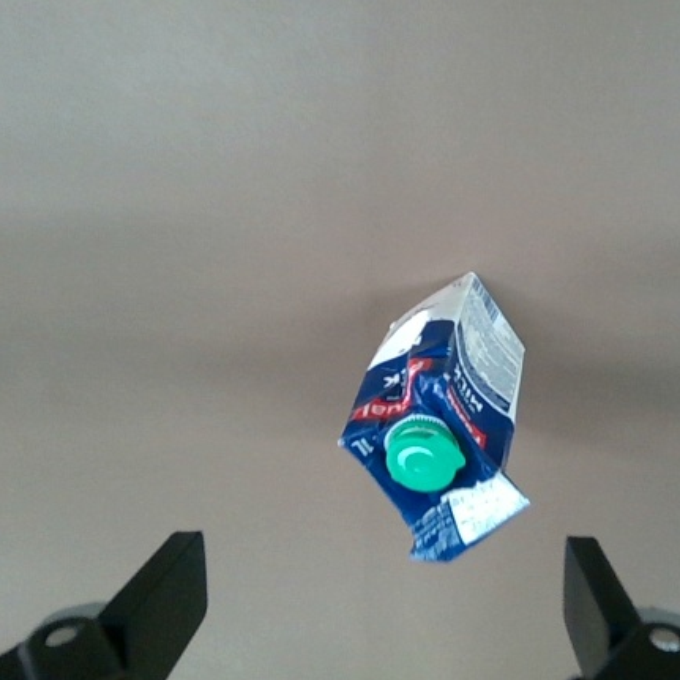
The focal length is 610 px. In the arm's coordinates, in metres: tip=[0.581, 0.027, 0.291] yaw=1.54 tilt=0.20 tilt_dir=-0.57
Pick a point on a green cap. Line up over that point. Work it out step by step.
Green cap: at (425, 456)
Spot straight below the gripper: (431, 388)
Error right in the image: about -0.001 m
Error up in the image: about -0.027 m
Image right, in the arm's axes = (cos(yaw), sin(yaw)) = (cos(1.54), sin(1.54)) = (0.031, 1.000)
Image up, in the arm's axes = (-sin(yaw), cos(yaw)) = (-1.000, 0.031)
Move = error right * image right + error up * image up = -0.001 * (0.031, 1.000) + (-0.027) * (-1.000, 0.031) = (0.027, -0.002) m
Goal = tip + move = (0.581, 0.027) + (0.027, -0.002) = (0.608, 0.025) m
Distance to move = sqrt(0.027^2 + (-0.002)^2) = 0.027 m
Lined up to begin with (within 0.02 m)? 0.027 >= 0.02, so no
